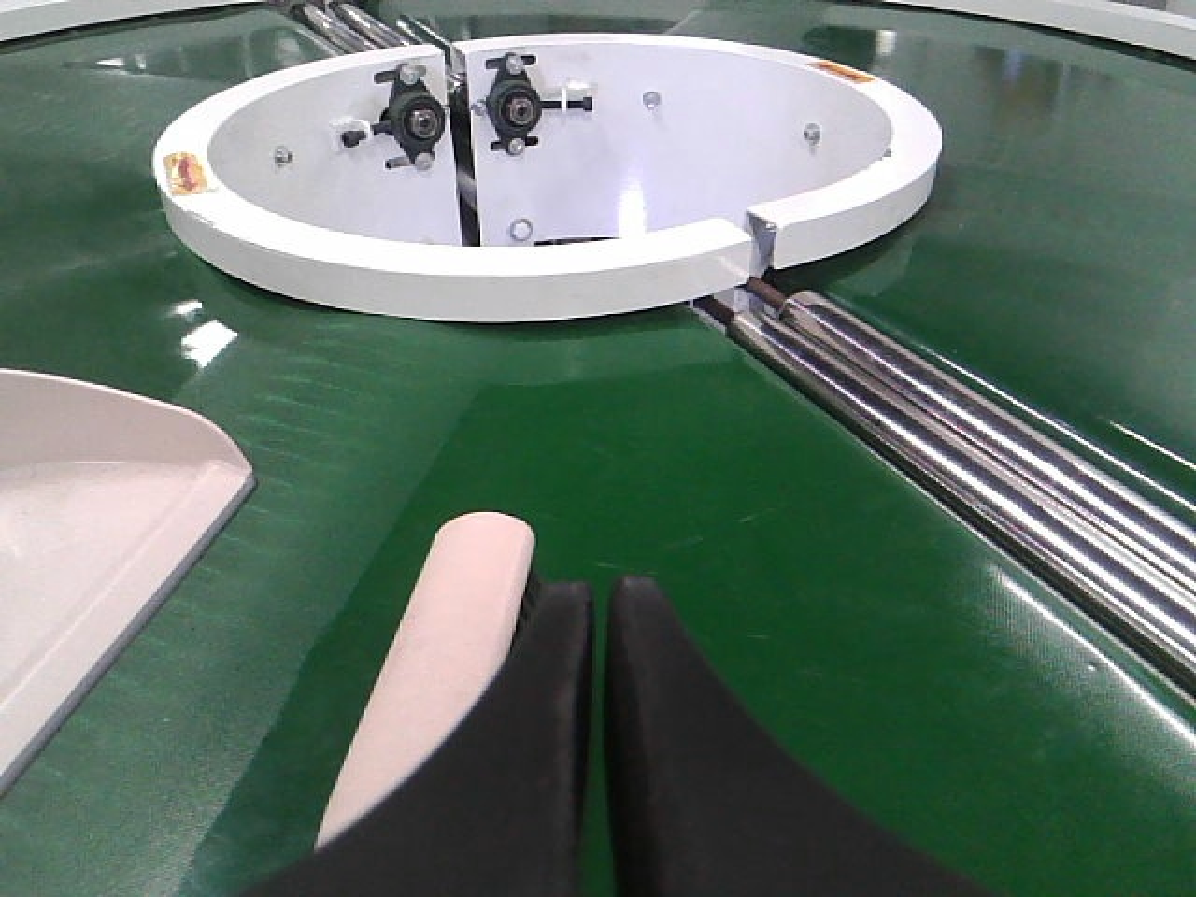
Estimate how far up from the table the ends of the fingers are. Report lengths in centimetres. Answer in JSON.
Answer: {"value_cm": 18.6}
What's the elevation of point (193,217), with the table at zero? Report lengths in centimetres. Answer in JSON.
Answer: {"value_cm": 3.7}
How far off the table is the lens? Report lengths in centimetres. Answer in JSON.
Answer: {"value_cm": 27.9}
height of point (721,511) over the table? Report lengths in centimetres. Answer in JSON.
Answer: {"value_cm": 0.0}
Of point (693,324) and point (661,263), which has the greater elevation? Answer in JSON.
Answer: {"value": "point (661,263)"}
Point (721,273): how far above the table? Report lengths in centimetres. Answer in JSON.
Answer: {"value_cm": 2.2}
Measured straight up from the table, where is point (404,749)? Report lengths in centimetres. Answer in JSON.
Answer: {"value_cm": 5.5}
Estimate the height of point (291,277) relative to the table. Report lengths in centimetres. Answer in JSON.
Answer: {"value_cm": 2.1}
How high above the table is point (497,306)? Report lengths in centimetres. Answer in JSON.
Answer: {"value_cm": 1.8}
